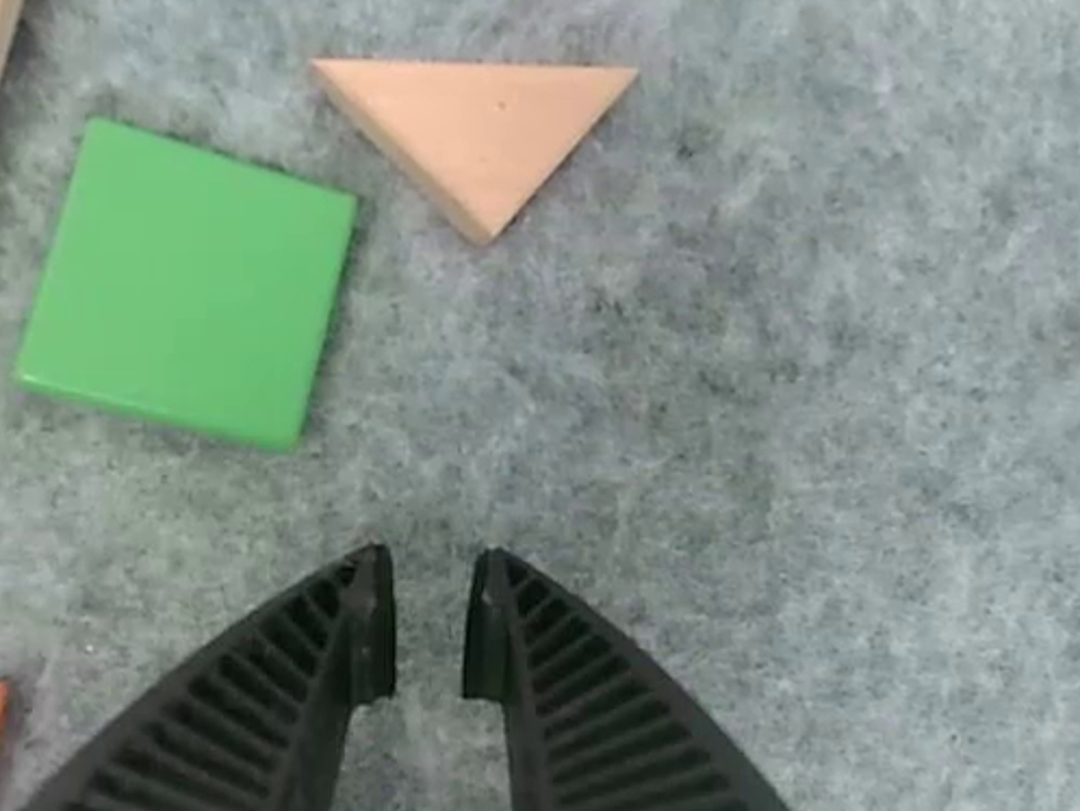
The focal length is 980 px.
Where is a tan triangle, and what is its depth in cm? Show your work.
Location: (480, 124)
Opposite edges: (470, 239), (475, 63)
Span in pixels = √((475 - 470)² + (239 - 63)²) = 176 px
Physical span ≈ 2.3 cm
Distance = focal length · physical span / span in pixels = 980 · 2.3 / 176 = 12.8 cm
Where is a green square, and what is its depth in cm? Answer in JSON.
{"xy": [189, 282], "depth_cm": 12.0}
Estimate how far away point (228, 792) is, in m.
0.08
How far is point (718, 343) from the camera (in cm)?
14.8
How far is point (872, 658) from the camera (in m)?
0.15
